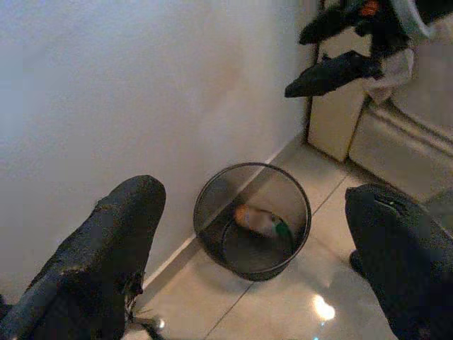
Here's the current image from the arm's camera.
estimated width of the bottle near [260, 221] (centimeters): 6.7
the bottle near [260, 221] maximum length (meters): 0.165
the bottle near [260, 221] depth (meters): 0.805
